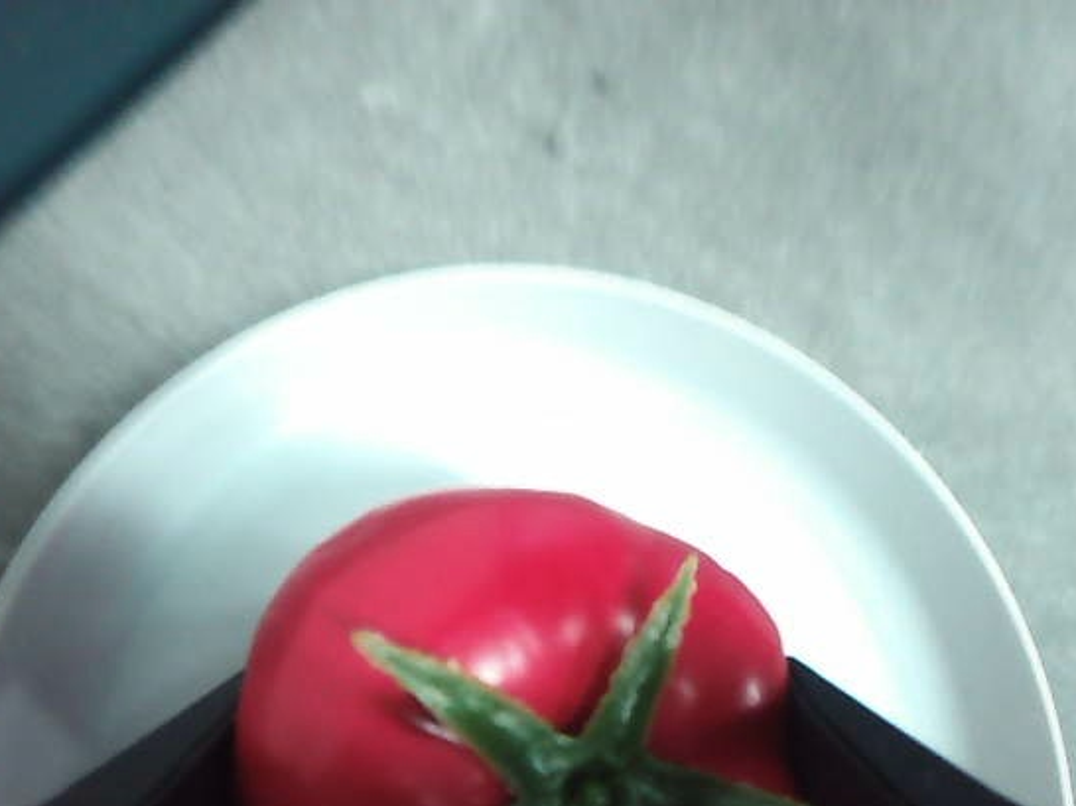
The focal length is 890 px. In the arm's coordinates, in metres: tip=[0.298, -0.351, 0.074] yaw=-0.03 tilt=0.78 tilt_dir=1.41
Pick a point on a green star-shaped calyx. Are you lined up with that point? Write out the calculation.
Green star-shaped calyx: at (592, 777)
Going straight down, the gripper lands at: (532, 688)
Gap right in the picture ≈ 0.002 m
Gap up in the picture ≈ -0.014 m
Picture right, in the arm's axes = (cos(yaw), sin(yaw)) = (cos(-0.03), sin(-0.03)) = (1.000, -0.030)
Picture up, in the arm's axes = (-sin(yaw), cos(yaw)) = (0.030, 1.000)
Move = gap right × picture right + gap up × picture up = 0.002 × (1.000, -0.030) + (-0.014) × (0.030, 1.000) = (0.002, -0.014) m
Goal = tip + move = (0.298, -0.351) + (0.002, -0.014) = (0.300, -0.365) m
Length of the move = √(0.002² + (-0.014)²) = 0.014 m
Lined up (within 0.02 m)? 0.014 < 0.02, so yes
